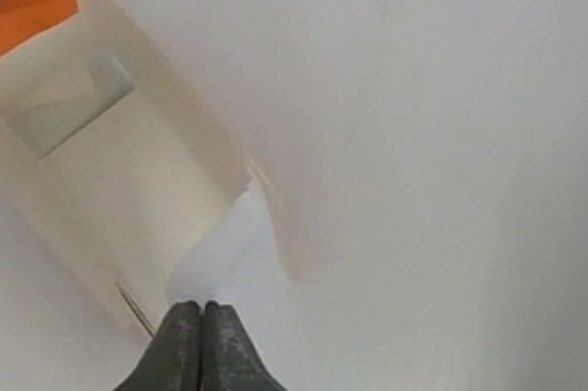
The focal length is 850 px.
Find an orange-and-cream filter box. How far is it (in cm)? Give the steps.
Pixel: (55, 91)
Edges: (16, 206), (170, 67)
Size in the image = sqrt((170 - 16)^2 + (206 - 67)^2) = 207 px
Actual size: about 8.5 cm
Distance = focal length * actual size / size in the image = 850 * 8.5 / 207 = 34.9 cm
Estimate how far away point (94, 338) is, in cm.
34.4
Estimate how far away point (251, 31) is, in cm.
35.6
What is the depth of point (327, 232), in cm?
35.5
